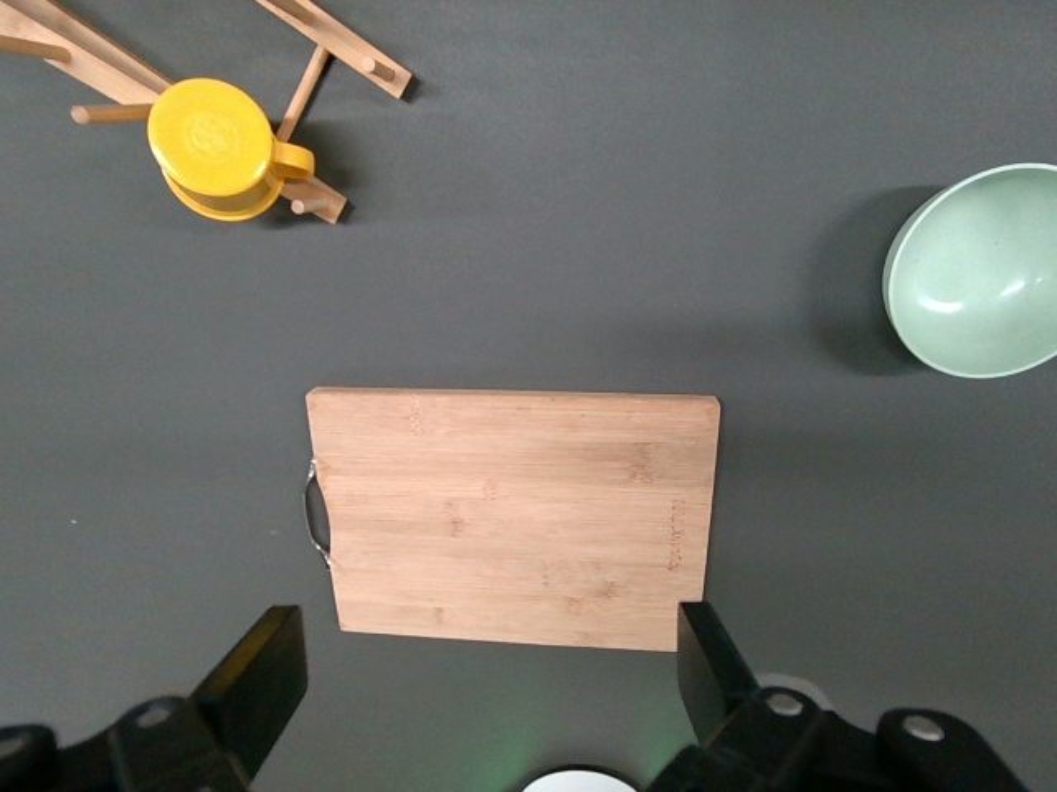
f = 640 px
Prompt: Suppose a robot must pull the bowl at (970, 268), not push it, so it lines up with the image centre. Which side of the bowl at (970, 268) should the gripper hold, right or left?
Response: Left

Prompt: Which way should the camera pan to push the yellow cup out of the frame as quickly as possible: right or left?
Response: Right

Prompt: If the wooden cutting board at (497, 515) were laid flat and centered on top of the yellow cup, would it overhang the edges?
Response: Yes

